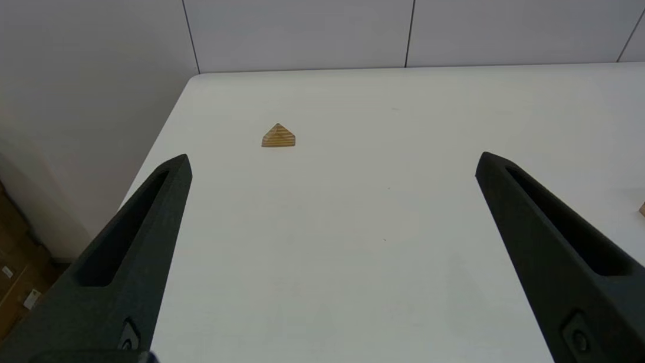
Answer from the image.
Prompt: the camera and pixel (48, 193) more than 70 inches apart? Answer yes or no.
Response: No

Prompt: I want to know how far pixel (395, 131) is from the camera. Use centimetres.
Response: About 56.9 centimetres

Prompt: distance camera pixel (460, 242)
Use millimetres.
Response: About 410 millimetres

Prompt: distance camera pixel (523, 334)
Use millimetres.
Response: About 334 millimetres

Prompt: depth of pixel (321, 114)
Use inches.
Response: About 23.8 inches

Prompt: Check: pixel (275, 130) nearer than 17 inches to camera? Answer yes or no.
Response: No

